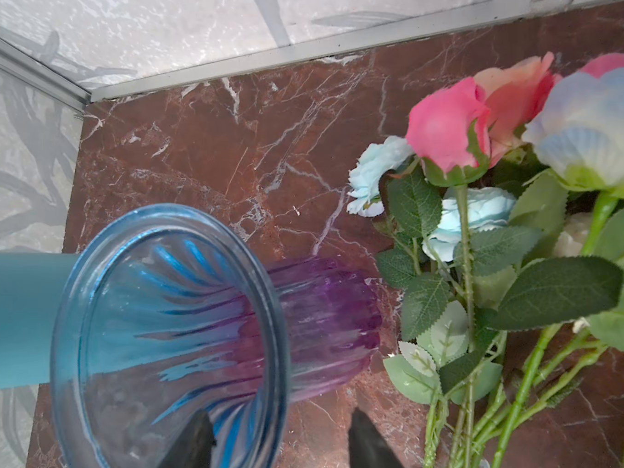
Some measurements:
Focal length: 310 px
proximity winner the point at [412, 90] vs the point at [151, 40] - The point at [412, 90]
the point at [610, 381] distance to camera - 24 centimetres
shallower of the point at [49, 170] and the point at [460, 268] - The point at [460, 268]
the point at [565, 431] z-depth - 24 centimetres
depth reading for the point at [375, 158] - 24 centimetres
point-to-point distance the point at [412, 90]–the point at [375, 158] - 11 centimetres
